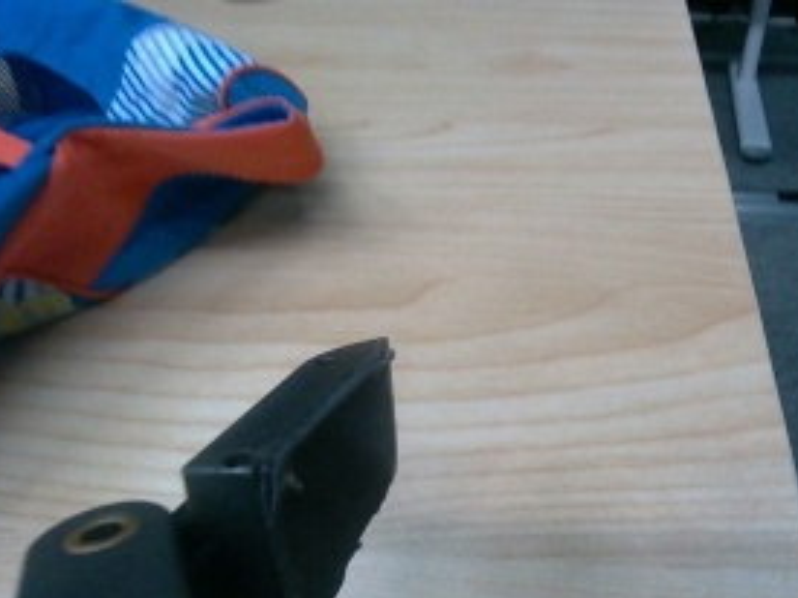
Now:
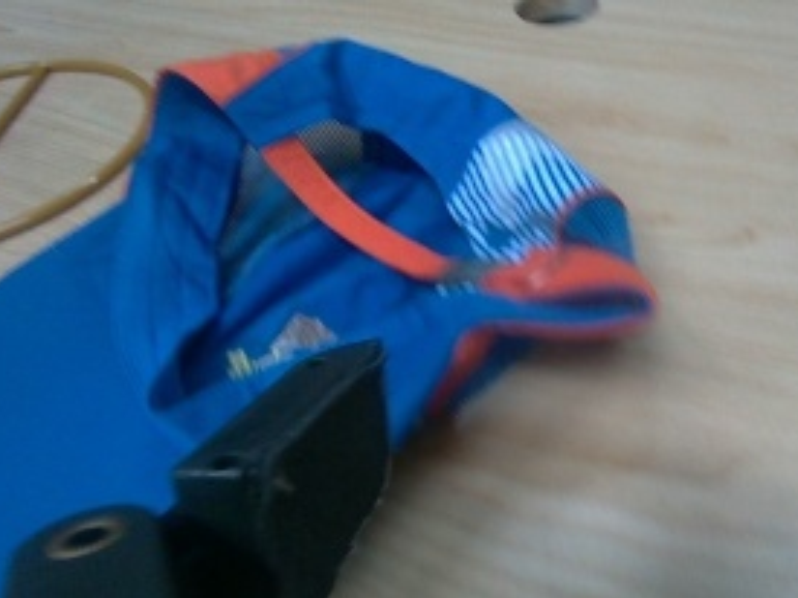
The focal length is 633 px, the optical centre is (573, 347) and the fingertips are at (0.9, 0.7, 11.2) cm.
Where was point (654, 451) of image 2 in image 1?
[342, 292]
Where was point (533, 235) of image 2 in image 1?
[199, 120]
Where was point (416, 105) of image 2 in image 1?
[60, 23]
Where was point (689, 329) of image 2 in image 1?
[384, 198]
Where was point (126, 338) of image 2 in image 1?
out of view
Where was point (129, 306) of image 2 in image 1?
out of view
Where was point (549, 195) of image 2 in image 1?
[208, 74]
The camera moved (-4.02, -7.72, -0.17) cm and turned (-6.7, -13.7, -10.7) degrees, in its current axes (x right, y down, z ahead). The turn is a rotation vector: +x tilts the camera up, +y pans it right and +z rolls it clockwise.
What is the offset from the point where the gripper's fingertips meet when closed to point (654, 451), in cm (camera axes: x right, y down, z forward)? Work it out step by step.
In image 1: (342, 292)
Lens distortion: small
Without the rotation = (342, 292) rotated by (6.7, 13.7, 10.7) degrees = (519, 194)
Disparity in y = 194 - 451 = -257 px
Pixels from centre = 194 - 347 = -153 px
Depth = (focal length × move down - pixels from centre × move ahead) / disparity = (633 × (-7.72) - (-153) × (-0.17)) / (-257) = (-4886.76 - 26.01) / (-257) = -4912.77 / (-257) = 19.1 cm
Right of the camera = (x - centre x) × depth / focal length = (654 - 573) × 19.1 / 633 = 2.4 cm
Down from the camera = (y - centre y) × depth / focal length = (451 - 347) × 19.1 / 633 = 3.1 cm
Offset = (right, down, depth) - fingertips = (2.4, 3.1, 19.1) - (0.9, 0.7, 11.2) = (1.5, 2.4, 7.9) cm
Between the fingers? no
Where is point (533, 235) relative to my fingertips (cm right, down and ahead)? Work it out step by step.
In image 1: (199, 120)
Lens distortion: small
Without the rotation = (199, 120) rotated by (6.7, 13.7, 10.7) degrees = (418, 9)
Disparity in y = 9 - 235 = -226 px
Pixels from centre = 9 - 347 = -338 px
Depth = (focal length × move down - pixels from centre × move ahead) / disparity = (633 × (-7.72) - (-338) × (-0.17)) / (-226) = (-4886.76 - 57.46) / (-226) = -4944.22 / (-226) = 21.9 cm
Right of the camera = (x - centre x) × depth / focal length = (533 - 573) × 21.9 / 633 = -1.4 cm
Down from the camera = (y - centre y) × depth / focal length = (235 - 347) × 21.9 / 633 = -3.9 cm
Offset = (right, down, depth) - fingertips = (-1.4, -3.9, 21.9) - (0.9, 0.7, 11.2) = (-2.3, -4.6, 10.7) cm
Between the fingers? no
